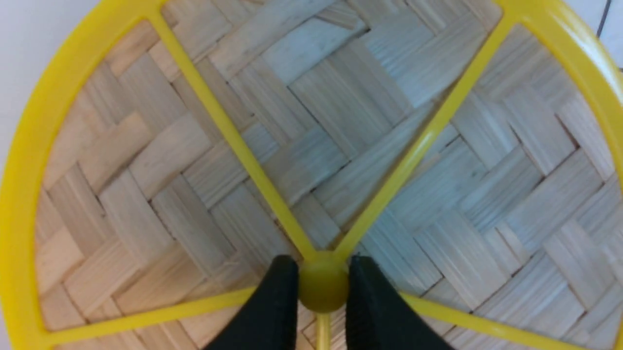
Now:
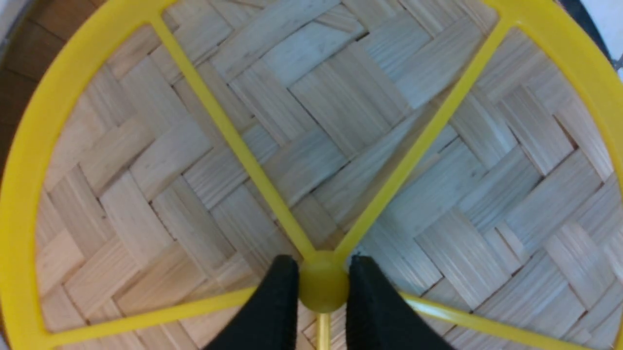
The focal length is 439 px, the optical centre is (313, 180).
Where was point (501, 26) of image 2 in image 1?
moved
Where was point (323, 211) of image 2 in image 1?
moved
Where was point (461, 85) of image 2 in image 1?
moved
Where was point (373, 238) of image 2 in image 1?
moved
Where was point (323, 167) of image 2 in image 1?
moved
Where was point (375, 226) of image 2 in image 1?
moved
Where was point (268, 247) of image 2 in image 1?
moved
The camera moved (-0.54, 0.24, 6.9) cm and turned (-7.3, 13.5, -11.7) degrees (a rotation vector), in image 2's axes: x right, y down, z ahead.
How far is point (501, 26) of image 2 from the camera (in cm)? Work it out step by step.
Same point in image 1: it moved, so can't triangulate
Estimated depth ≈ 12.4 cm
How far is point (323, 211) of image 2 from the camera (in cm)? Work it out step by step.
Same point in image 1: it moved, so can't triangulate
Estimated depth ≈ 12.2 cm
